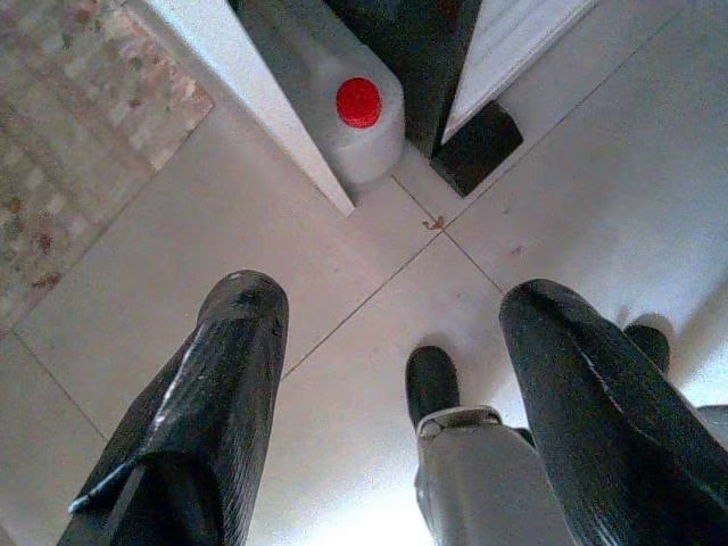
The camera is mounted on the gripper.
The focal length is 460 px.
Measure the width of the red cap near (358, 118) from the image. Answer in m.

0.044

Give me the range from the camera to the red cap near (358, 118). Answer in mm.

449

